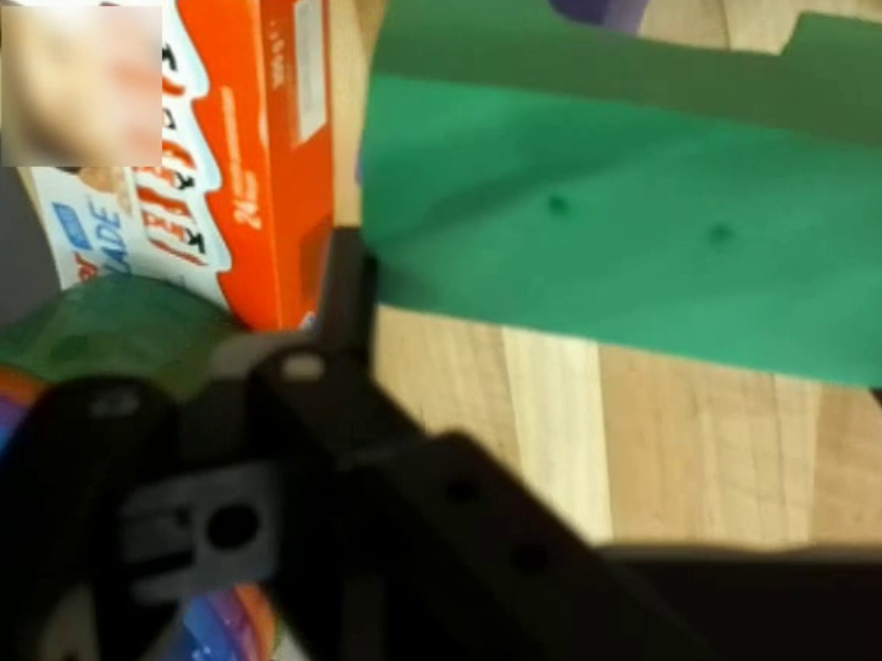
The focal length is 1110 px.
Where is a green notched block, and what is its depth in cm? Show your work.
Pixel: (685, 200)
Edges: (651, 349), (699, 49)
Apparent size = sqrt((699 - 651)**2 + (349 - 49)**2) = 304 px
True size ~ 4.0 cm
Distance from the camera = focal length * true size / apparent size = 1110 * 4.0 / 304 = 14.6 cm
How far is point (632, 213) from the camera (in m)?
0.137
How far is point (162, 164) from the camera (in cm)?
26.7
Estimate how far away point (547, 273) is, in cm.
14.3
